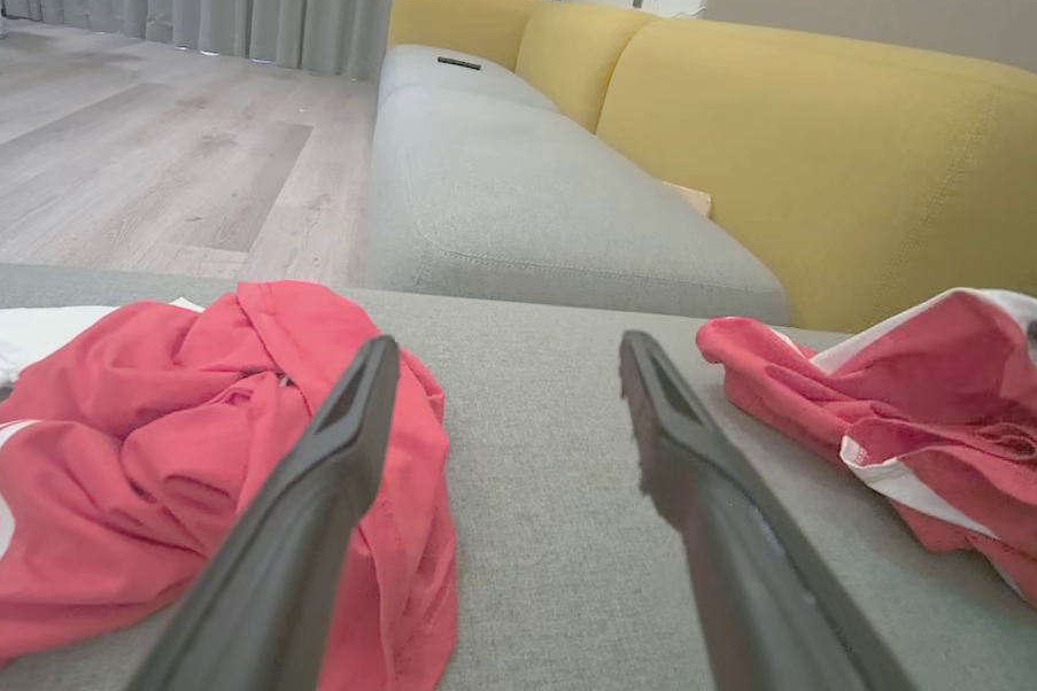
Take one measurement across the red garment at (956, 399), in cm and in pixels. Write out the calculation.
Physical span ≈ 12.2 cm
Endpoints: (885, 497), (1032, 298)
Apparent span = sqrt((1032 - 885)^2 + (497 - 298)^2) = 247 px
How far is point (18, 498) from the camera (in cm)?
17.8
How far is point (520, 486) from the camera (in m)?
0.273
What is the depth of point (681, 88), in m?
1.234
